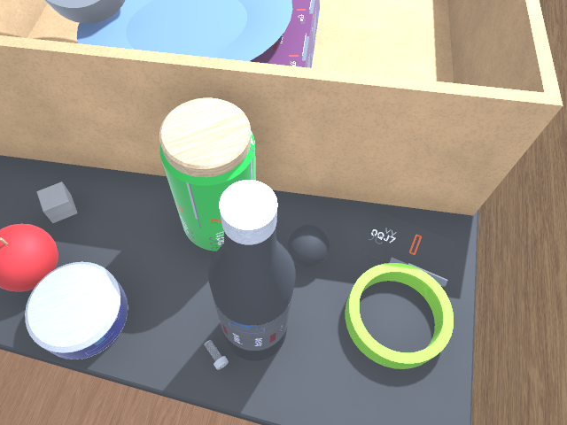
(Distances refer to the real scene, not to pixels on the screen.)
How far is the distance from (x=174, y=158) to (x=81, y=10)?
0.264 m

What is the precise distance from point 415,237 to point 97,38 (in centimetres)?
41.6

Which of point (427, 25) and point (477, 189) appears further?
point (427, 25)

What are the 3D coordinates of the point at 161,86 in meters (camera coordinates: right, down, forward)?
(-0.105, -0.109, 0.392)

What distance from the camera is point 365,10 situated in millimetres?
667

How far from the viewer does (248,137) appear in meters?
0.361

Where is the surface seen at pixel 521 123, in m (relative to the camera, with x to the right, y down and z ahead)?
(0.191, -0.072, 0.380)

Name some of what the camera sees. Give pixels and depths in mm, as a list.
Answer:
- cube (57,202): 463 mm
- bottle (252,273): 274 mm
- jar (205,162): 347 mm

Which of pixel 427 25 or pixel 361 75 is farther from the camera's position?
pixel 427 25

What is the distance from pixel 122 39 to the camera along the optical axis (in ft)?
1.710

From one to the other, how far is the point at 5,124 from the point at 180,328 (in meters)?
0.283

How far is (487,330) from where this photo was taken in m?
1.007

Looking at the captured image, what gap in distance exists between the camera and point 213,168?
34.8 centimetres

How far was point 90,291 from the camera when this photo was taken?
16.13 inches

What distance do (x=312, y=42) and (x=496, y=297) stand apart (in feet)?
2.354

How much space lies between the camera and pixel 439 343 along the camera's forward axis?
0.412 metres

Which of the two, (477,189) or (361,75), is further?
(477,189)

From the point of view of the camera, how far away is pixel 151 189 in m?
0.507
